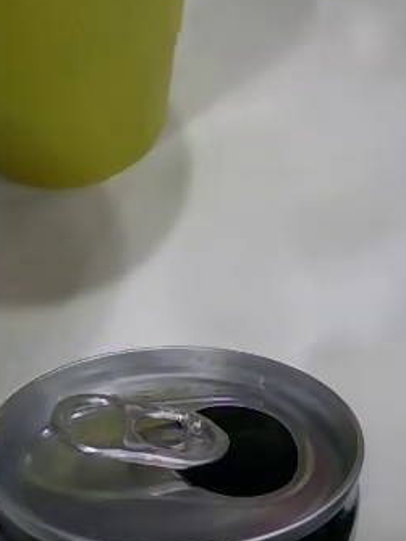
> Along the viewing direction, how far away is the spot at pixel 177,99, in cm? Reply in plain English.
Approximately 50.3 centimetres.
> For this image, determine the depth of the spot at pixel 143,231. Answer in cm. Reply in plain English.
Estimated at 43.9 centimetres.
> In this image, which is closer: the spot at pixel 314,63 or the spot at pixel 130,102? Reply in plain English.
The spot at pixel 130,102 is closer to the camera.
